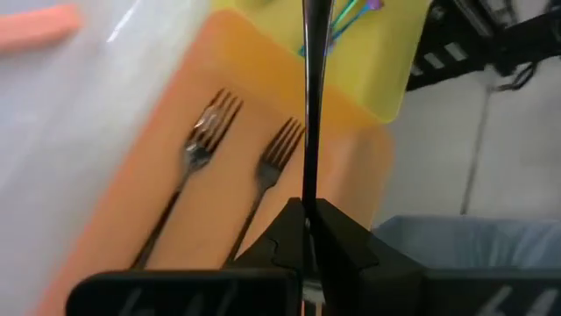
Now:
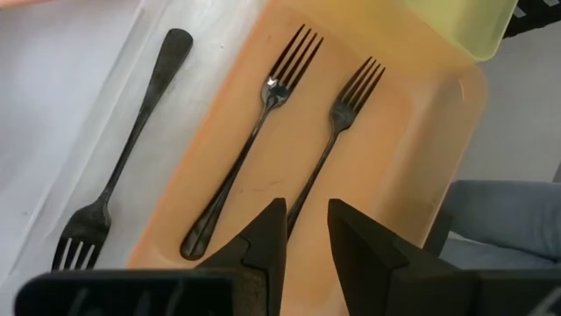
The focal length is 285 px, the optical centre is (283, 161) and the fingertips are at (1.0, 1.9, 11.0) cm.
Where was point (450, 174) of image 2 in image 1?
[369, 221]
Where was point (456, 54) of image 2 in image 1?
[365, 117]
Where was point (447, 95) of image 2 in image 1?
[362, 149]
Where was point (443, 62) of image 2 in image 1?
[356, 122]
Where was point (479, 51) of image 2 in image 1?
[384, 114]
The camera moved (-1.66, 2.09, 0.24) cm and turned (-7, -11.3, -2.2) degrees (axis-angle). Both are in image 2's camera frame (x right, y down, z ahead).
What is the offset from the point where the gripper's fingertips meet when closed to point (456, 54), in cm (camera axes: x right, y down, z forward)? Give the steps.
Same point in image 1: (365, 117)
Lens distortion: small
Without the rotation = (365, 117) rotated by (7, 11.3, 2.2) degrees = (436, 80)
Shift in y = 80 - 54 = 26 px
Pixels from centre = 80 - 161 = -81 px
Depth = (focal length * move down - pixels from centre * move ahead) / shift = (285 * 2.09 - (-81) * 0.24) / 26 = (595.65 - (-19.44)) / 26 = 615.09 / 26 = 23.7 cm
Right of the camera ≈ 14.6 cm
Down from the camera ≈ -8.9 cm
Offset = (right, down, depth) - fingertips = (14.6, -8.9, 23.7) - (1.0, 1.9, 11.0) = (13.6, -10.8, 12.7) cm
Between the fingers? no
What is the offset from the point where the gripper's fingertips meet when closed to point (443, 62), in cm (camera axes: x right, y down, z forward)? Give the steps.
Same point in image 1: (356, 122)
Lens distortion: small
Without the rotation = (356, 122) rotated by (7, 11.3, 2.2) degrees = (425, 86)
Shift in y = 86 - 62 = 24 px
Pixels from centre = 86 - 161 = -75 px
Depth = (focal length * move down - pixels from centre * move ahead) / shift = (285 * 2.09 - (-75) * 0.24) / 24 = (595.65 - (-18)) / 24 = 613.65 / 24 = 25.6 cm
Right of the camera ≈ 14.6 cm
Down from the camera ≈ -8.9 cm
Offset = (right, down, depth) - fingertips = (14.6, -8.9, 25.6) - (1.0, 1.9, 11.0) = (13.6, -10.8, 14.6) cm
Between the fingers? no
